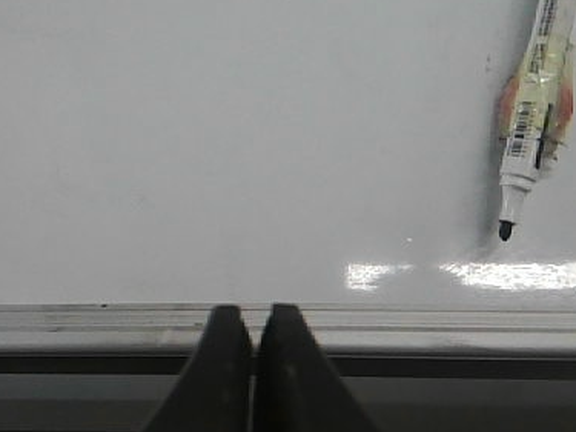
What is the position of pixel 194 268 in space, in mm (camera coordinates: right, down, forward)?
(-40, 22, 326)

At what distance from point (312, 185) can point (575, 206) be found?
0.366 ft

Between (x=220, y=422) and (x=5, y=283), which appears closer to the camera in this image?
(x=220, y=422)

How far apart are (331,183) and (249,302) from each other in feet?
0.203

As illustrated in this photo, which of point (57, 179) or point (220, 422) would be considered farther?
point (57, 179)

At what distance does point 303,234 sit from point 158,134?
3.09 inches

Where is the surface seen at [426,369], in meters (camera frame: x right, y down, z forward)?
(0.057, 0.063, 0.324)

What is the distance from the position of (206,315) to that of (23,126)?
0.391 ft

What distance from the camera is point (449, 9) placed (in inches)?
13.60

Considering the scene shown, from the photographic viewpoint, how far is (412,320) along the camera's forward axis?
32.4 centimetres

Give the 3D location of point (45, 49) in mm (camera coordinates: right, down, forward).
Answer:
(-113, -77, 343)

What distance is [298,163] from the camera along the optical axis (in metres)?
0.334

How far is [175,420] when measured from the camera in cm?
8.3

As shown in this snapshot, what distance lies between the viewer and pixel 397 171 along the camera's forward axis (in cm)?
33.3

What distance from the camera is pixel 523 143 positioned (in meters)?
0.313

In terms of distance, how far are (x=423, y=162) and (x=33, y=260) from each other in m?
0.175

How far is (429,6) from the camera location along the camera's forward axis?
346 mm

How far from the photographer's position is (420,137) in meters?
0.335

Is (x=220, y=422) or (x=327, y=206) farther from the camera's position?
(x=327, y=206)

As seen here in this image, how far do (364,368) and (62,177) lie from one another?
0.506 ft

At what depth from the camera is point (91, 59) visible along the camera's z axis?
0.343 metres
